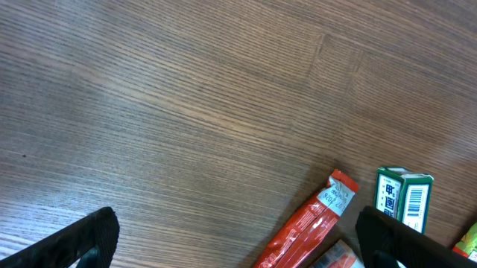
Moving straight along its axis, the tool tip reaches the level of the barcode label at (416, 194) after 77 millimeters.
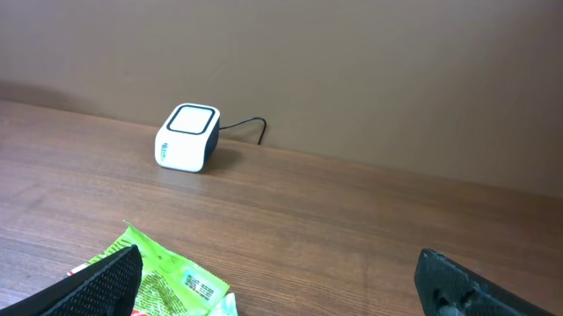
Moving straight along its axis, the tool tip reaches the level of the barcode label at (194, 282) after 120 millimeters.
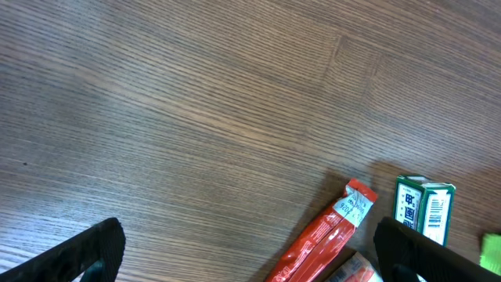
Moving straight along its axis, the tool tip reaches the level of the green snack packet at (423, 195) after 79 millimeters.
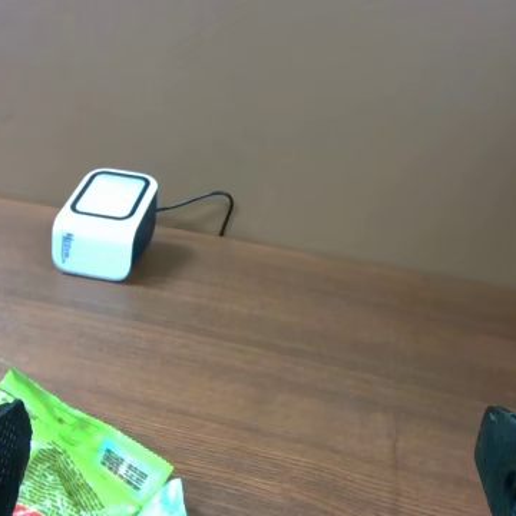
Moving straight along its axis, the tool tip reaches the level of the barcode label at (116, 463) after 119 millimeters.
